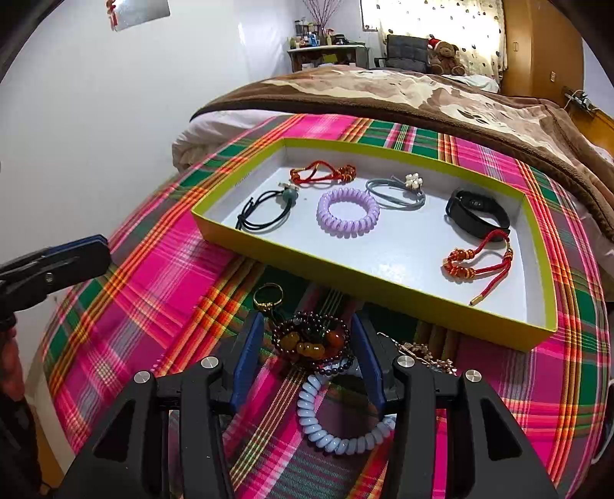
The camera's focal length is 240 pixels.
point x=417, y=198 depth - 0.20 meters.
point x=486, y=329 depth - 0.10 meters.
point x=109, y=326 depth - 0.15 meters.
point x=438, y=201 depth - 0.19 meters.
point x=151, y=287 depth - 0.17 meters.
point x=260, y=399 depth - 0.11 meters.
